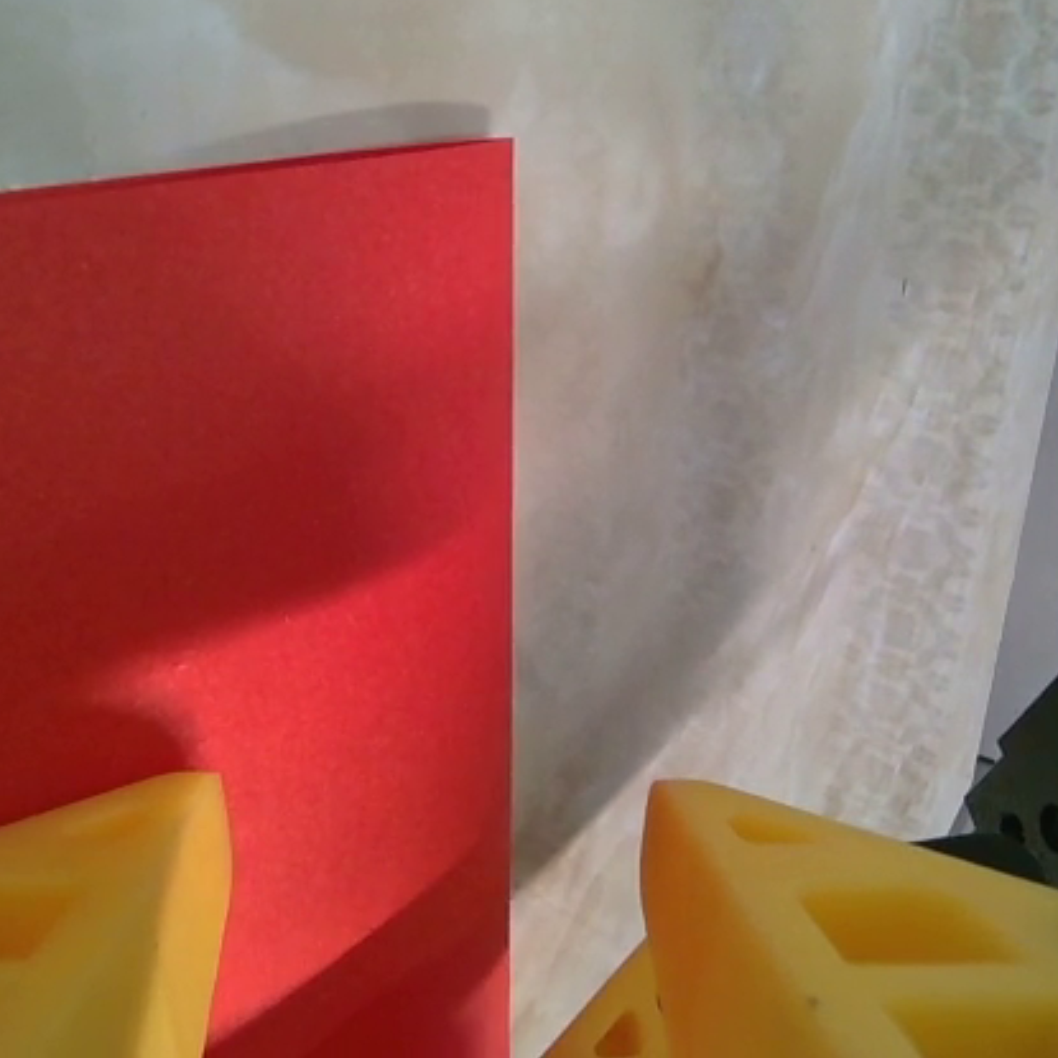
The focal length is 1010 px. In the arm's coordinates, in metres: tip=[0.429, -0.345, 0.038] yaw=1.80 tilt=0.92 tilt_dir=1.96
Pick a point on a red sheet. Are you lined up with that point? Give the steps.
Red sheet: at (44, 498)
Where the gripper would land, going straight down: (290, 748)
Gap right in the picture ≈ -0.023 m
Gap up in the picture ≈ 0.034 m
Picture right, in the arm's axes = (cos(yaw), sin(yaw)) = (cos(1.80), sin(1.80)) = (-0.227, 0.974)
Picture up, in the arm's axes = (-sin(yaw), cos(yaw)) = (-0.974, -0.227)
Move = gap right × picture right + gap up × picture up = -0.023 × (-0.227, 0.974) + 0.034 × (-0.974, -0.227) = (-0.028, -0.030) m
Goal = tip + move = (0.429, -0.345) + (-0.028, -0.030) = (0.401, -0.375) m
Distance to move = √((-0.028)² + (-0.030)²) = 0.041 m
Lined up (within 0.02 m)? 0.041 ≥ 0.02, so no
